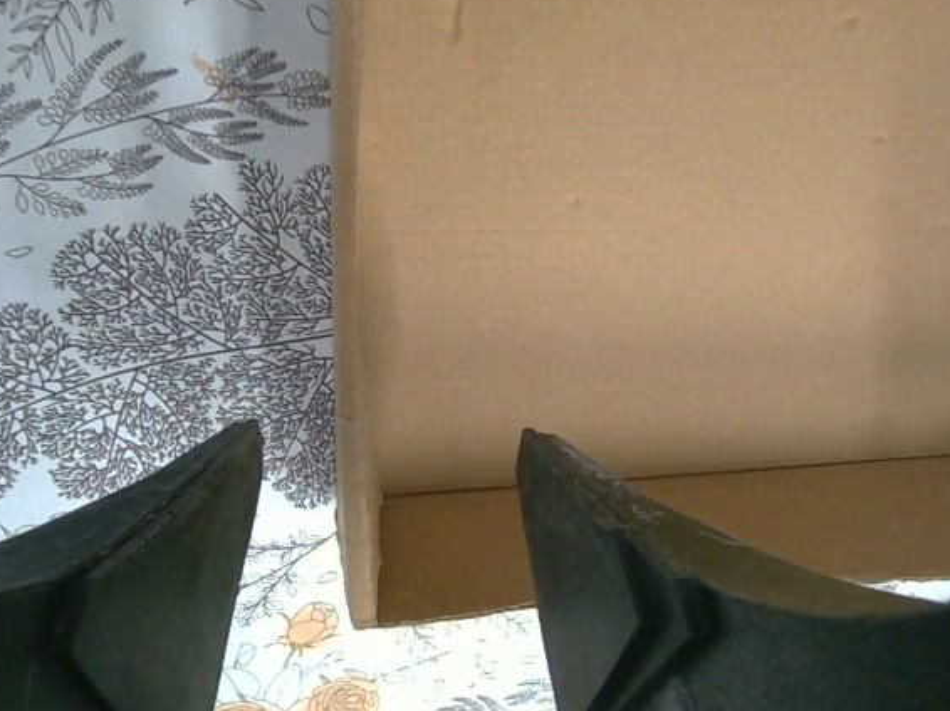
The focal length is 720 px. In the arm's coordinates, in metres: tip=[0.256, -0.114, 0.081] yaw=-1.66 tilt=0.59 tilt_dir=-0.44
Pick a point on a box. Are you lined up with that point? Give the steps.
Box: at (719, 181)
Spot straight below the gripper: (333, 347)
Error right in the image ≈ 0.120 m
Error up in the image ≈ 0.047 m
Image right, in the arm's axes = (cos(yaw), sin(yaw)) = (cos(-1.66), sin(-1.66)) = (-0.089, -0.996)
Image up, in the arm's axes = (-sin(yaw), cos(yaw)) = (0.996, -0.089)
Move = error right × image right + error up × image up = 0.120 × (-0.089, -0.996) + 0.047 × (0.996, -0.089) = (0.036, -0.124) m
New position = tip + move = (0.256, -0.114) + (0.036, -0.124) = (0.292, -0.238) m
Distance to move = √(0.036² + (-0.124)²) = 0.129 m
Lined up (within 0.02 m)? 0.129 ≥ 0.02, so no
